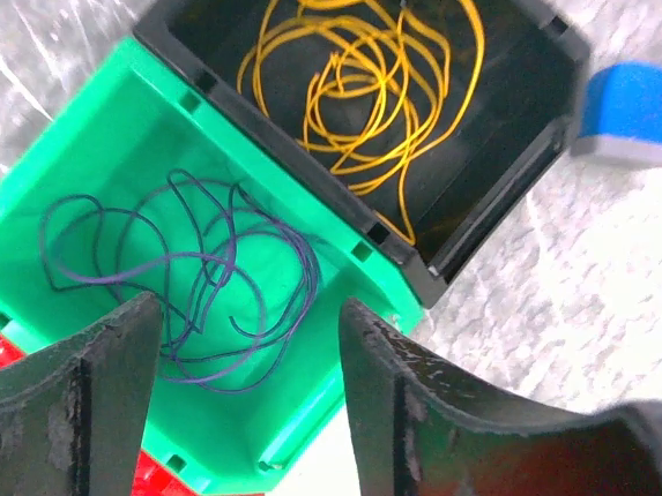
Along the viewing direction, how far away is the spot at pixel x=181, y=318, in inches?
Its depth is about 10.3 in.

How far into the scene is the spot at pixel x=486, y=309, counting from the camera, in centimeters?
Somewhere near 29.7 cm.

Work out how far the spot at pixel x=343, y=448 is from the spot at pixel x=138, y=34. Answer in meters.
My estimate is 0.237 m.

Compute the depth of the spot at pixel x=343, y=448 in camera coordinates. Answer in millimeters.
It's about 287 mm away.

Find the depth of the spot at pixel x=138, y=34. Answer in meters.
Roughly 0.181 m.

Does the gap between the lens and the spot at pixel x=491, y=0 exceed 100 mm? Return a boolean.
true

